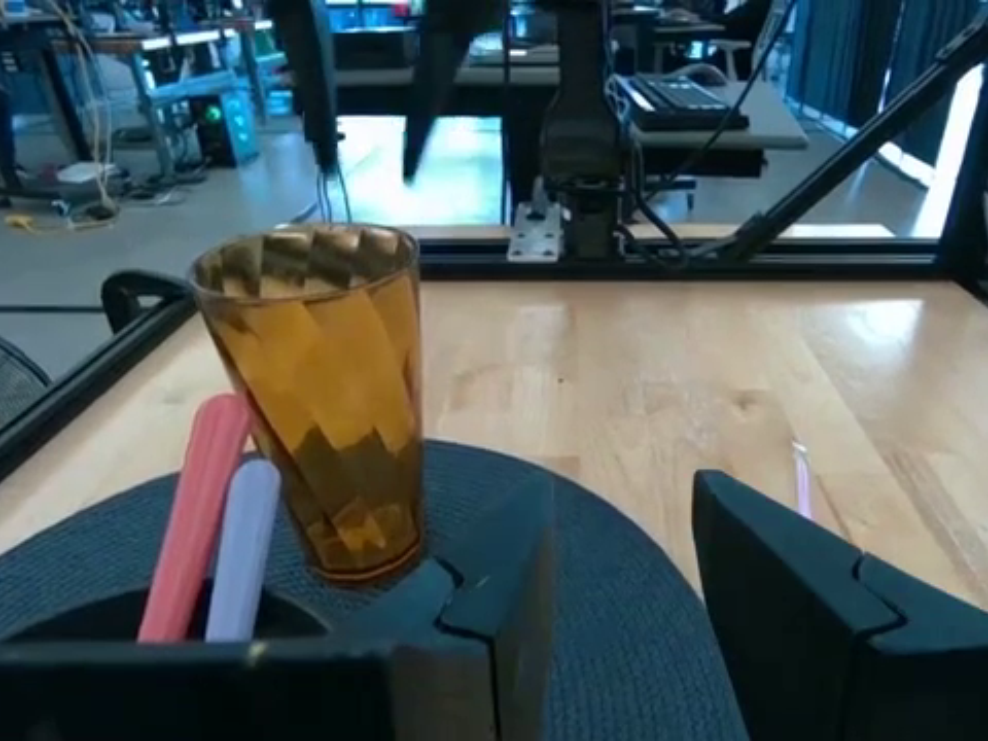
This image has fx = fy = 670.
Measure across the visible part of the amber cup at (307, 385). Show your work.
Real span: about 15.9 cm
Edges: (303, 227), (312, 564)
Span in the image = sqrt((312 - 303)^2 + (564 - 227)^2) = 337 px
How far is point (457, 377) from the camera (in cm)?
50.1
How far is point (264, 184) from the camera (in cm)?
411.4
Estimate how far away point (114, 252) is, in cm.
312.3
